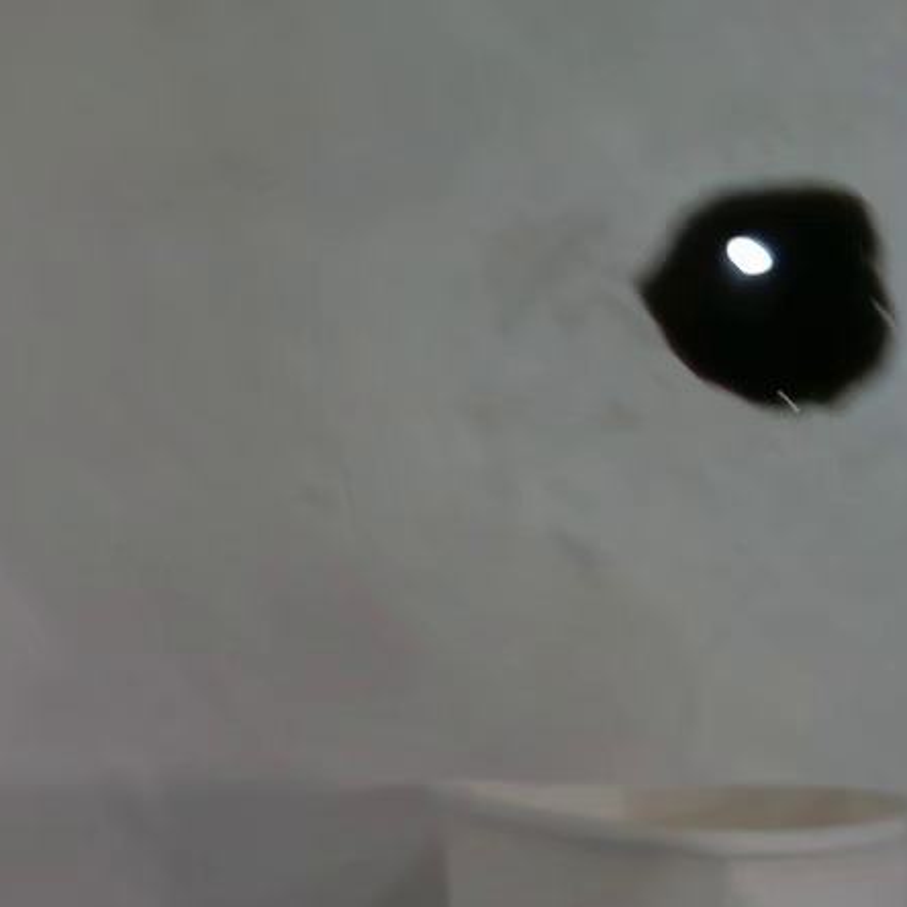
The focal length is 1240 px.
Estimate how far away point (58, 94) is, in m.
0.26
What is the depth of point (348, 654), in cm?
22.7
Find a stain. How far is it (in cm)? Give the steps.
Location: (769, 293)
Endpoints: (647, 308), (885, 290)
Size in pixels = sqrt((885 - 647)^2 + (308 - 290)^2) = 239 px
Real size: about 4.6 cm
Depth = focal length * real size / size in pixels = 1240 * 4.6 / 239 = 23.9 cm
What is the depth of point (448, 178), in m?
0.26
